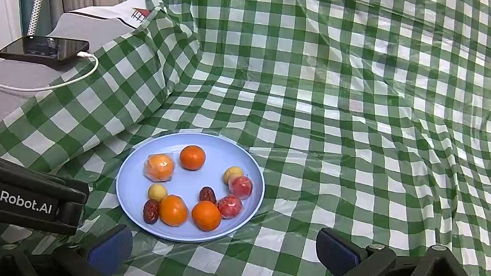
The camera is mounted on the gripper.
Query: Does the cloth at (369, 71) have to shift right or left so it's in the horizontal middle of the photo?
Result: Left.
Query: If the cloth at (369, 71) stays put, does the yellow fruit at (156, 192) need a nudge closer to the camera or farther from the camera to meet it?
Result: Farther.
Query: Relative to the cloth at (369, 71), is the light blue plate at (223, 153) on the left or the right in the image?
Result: Left.
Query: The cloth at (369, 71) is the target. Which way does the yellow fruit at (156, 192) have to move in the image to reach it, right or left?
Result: Right.
